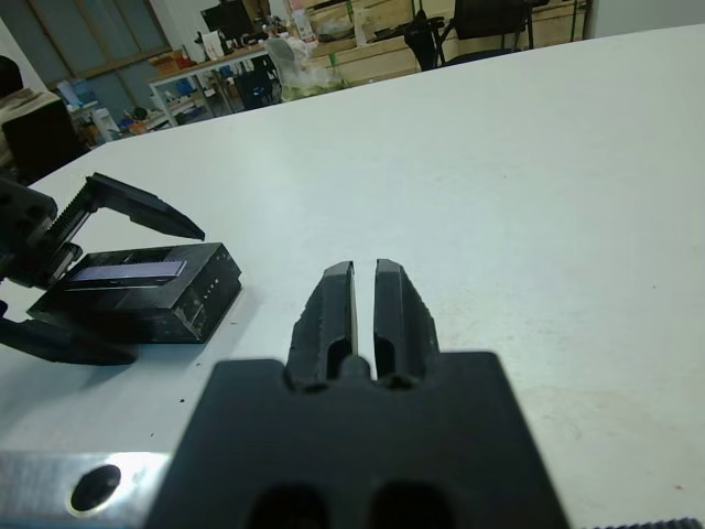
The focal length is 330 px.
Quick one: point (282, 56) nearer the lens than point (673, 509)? no
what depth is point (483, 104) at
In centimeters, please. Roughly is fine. 37 centimetres
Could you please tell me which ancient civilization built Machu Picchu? The Inca
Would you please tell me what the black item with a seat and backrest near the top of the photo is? A chair
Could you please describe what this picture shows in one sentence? A black gripper points out over a white tabletop, with another black gripper at the left around a dark box-like object with a purple strip, and a cluttered workspace in the background.
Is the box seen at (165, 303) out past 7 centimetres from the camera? yes
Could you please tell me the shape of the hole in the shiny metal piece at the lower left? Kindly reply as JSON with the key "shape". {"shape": "round"}
